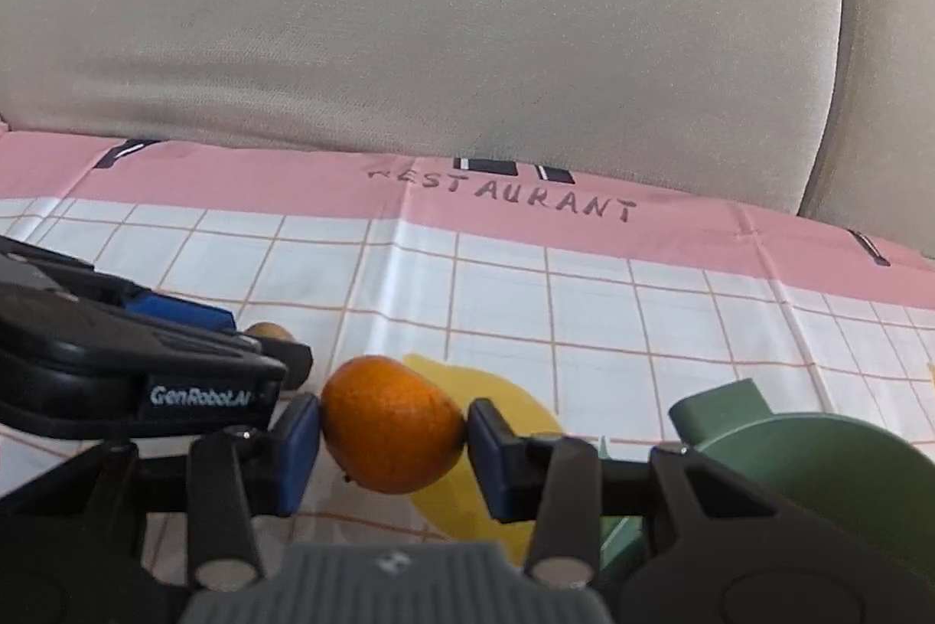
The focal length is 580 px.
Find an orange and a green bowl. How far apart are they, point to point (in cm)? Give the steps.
Orange: at (392, 427), depth ≈ 13.3 cm
Green bowl: at (842, 468), depth ≈ 14.4 cm
Offset across the image ≈ 15.8 cm
Depth offset = 14.4 - 13.3 = 1.1 cm
Distance = √(offset across the image² + depth offset²) = √(15.8² + 1.1²) = 15.8 cm
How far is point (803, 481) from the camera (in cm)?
14.9
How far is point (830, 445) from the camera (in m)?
0.143
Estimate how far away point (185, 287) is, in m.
0.281
